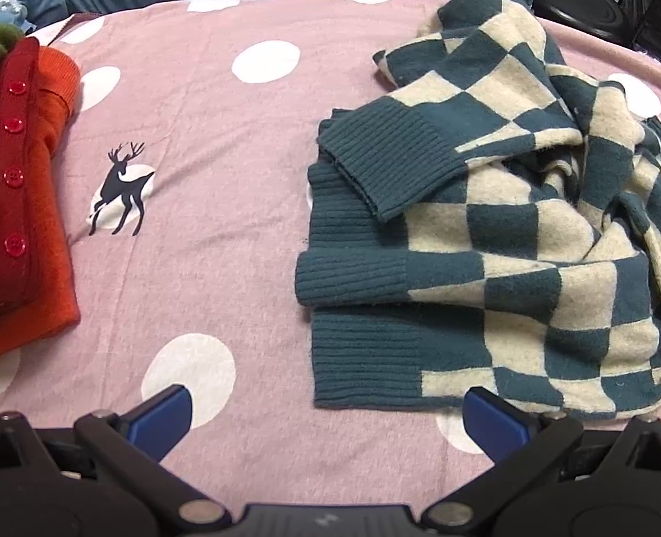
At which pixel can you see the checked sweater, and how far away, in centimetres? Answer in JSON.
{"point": [491, 239], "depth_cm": 27.2}
